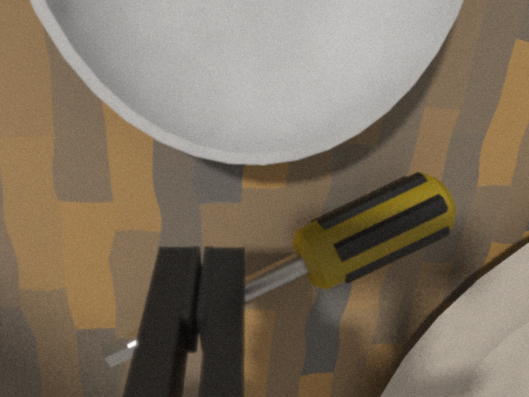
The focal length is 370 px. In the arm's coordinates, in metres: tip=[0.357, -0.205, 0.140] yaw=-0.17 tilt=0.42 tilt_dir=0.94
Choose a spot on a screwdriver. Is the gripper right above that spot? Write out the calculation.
Screwdriver: at (348, 242)
Spot straight below the gripper: (192, 207)
Error right in the image ≈ 0.048 m
Error up in the image ≈ -0.007 m
Image right, in the arm's axes = (cos(yaw), sin(yaw)) = (cos(-0.17), sin(-0.17)) = (0.986, -0.169)
Image up, in the arm's axes = (-sin(yaw), cos(yaw)) = (0.169, 0.986)
Move = error right · image right + error up · image up = 0.048 · (0.986, -0.169) + (-0.007) · (0.169, 0.986) = (0.046, -0.015) m
Goal = tip + move = (0.357, -0.205) + (0.046, -0.015) = (0.403, -0.220) m
Distance to move = √(0.046² + (-0.015)²) = 0.048 m
Lined up (within 0.02 m)? 0.048 ≥ 0.02, so no
